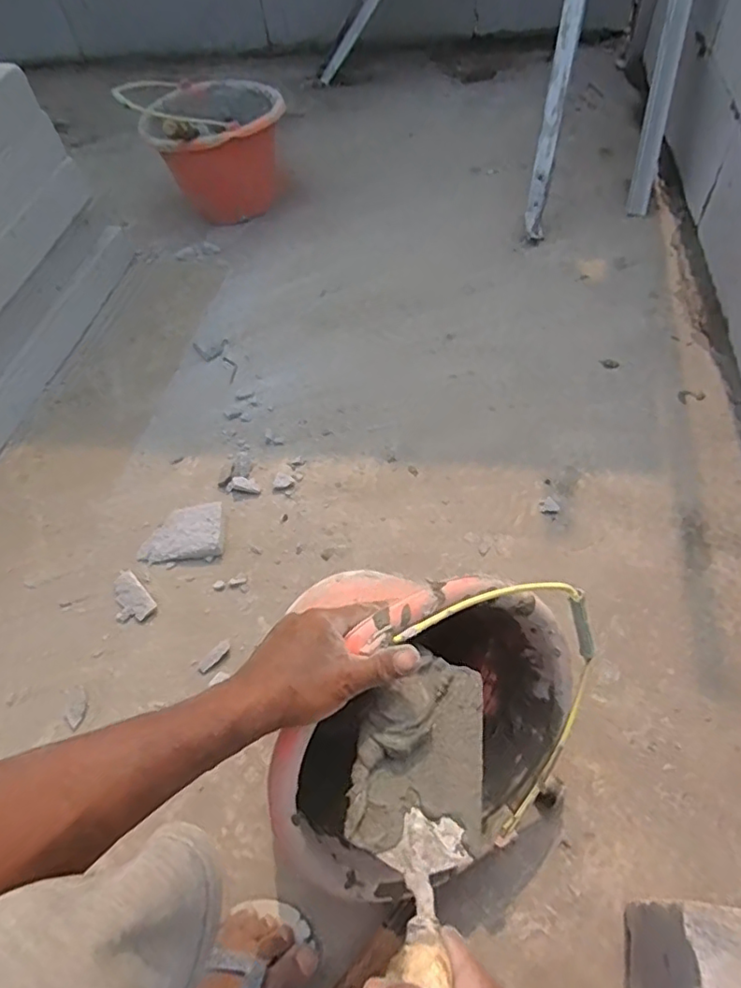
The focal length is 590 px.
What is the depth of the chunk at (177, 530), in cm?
84.6
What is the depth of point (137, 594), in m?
0.798
